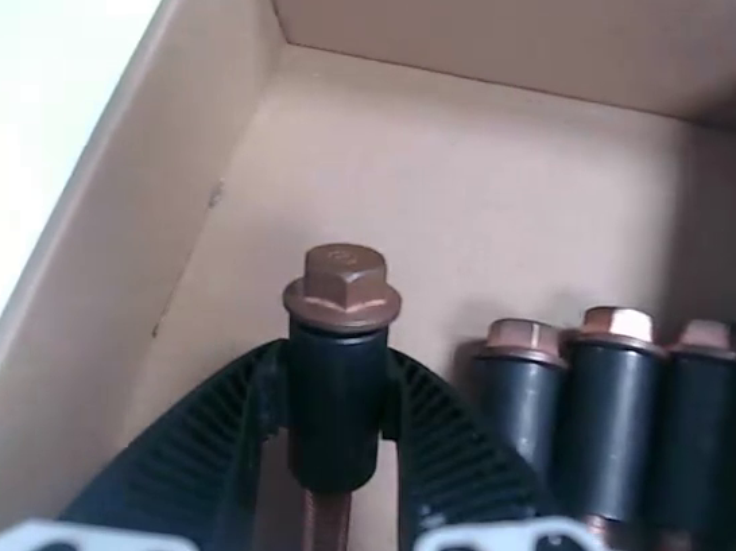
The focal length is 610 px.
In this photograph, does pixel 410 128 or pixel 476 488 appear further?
pixel 410 128

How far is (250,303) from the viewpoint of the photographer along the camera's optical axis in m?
0.166

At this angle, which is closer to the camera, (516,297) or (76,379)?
(76,379)

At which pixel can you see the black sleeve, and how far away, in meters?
(333, 403), 0.115 meters

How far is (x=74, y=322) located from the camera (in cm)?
13.1

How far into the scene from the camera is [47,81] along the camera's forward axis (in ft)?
0.663

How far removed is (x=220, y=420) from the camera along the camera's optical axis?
0.104 metres

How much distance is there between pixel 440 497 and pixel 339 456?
35mm

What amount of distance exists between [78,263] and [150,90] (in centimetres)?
4.2

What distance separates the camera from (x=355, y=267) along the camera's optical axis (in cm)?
10.9

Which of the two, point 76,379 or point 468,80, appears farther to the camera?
point 468,80

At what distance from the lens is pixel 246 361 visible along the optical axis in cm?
12.0

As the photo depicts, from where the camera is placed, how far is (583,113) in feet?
0.579

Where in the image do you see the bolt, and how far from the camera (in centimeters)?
(341, 287), 10.7 centimeters

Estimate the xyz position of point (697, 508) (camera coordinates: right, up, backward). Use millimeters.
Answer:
(66, -47, -123)

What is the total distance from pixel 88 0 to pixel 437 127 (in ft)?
0.443

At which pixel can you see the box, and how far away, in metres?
(116, 287), 0.143 metres

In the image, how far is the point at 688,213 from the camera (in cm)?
16.3

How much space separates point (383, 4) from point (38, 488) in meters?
0.146

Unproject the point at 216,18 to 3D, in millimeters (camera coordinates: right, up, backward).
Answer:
(-39, 66, -155)
